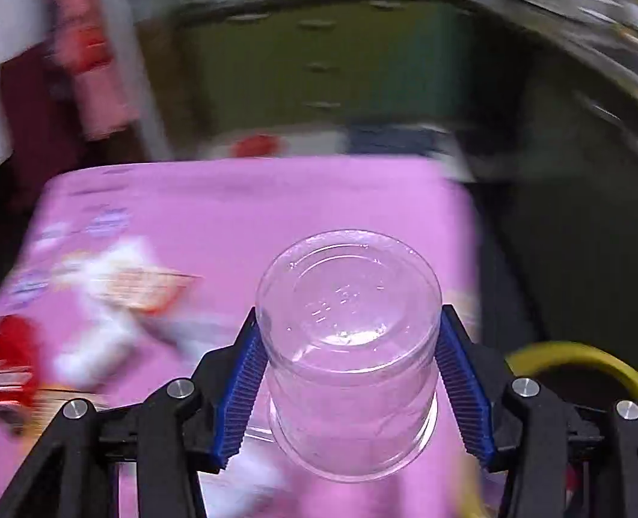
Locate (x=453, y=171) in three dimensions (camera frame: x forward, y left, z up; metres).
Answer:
(1.581, -0.607, 0.393)

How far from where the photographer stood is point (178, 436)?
67mm

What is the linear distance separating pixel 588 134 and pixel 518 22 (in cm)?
44.6

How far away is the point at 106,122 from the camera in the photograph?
1.195 m

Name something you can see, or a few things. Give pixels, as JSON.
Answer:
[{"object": "clear plastic cup", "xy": [350, 360]}]

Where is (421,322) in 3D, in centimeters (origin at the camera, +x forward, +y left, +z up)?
(10.6, -3.0, -1.9)

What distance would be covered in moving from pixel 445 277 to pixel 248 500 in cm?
25.8

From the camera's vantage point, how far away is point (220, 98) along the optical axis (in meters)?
1.773

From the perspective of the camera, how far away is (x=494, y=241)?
1.254 m

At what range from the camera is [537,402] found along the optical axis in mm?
68

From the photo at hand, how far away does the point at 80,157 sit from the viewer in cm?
136.7

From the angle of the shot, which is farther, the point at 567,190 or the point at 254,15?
the point at 254,15

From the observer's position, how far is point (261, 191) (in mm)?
434

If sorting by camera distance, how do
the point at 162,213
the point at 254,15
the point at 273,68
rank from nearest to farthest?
1. the point at 162,213
2. the point at 254,15
3. the point at 273,68

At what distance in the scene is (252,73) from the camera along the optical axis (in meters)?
1.660

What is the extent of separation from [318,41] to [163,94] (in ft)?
2.487

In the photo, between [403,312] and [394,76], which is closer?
[403,312]

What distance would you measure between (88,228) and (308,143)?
1.553 meters
